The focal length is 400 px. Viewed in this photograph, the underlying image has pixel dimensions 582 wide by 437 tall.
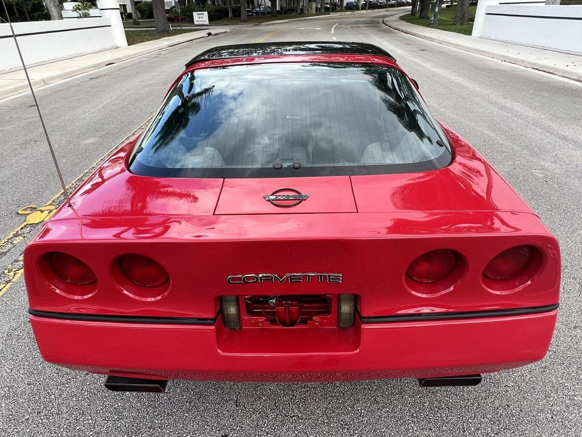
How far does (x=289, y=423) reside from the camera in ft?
6.37

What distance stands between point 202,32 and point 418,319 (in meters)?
28.8

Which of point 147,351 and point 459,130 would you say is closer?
point 147,351

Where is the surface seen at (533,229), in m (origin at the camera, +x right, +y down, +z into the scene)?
(0.91, 0.04, 1.48)

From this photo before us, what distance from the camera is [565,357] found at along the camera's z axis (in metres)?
2.31

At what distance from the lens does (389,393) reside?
209 cm

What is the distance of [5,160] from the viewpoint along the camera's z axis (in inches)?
221

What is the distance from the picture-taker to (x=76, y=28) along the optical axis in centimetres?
1688

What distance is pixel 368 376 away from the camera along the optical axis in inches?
64.6

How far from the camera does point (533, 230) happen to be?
147cm

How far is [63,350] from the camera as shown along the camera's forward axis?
1624mm

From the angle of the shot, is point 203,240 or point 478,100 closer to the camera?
point 203,240

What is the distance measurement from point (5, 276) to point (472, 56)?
15892mm

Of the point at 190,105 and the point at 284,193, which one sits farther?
the point at 190,105

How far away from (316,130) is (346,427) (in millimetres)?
1483

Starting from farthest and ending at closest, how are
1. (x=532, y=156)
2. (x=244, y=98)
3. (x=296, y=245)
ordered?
(x=532, y=156) → (x=244, y=98) → (x=296, y=245)

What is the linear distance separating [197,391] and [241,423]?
314 millimetres

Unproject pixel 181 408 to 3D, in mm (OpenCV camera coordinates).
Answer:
(-562, 972, 2027)

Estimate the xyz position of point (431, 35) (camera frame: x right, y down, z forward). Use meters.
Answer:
(7.45, -9.71, 21.05)

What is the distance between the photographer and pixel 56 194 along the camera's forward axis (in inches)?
180

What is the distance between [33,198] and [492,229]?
15.5 feet

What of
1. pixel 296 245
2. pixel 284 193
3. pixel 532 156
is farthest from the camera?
pixel 532 156

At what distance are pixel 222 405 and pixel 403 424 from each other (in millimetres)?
905
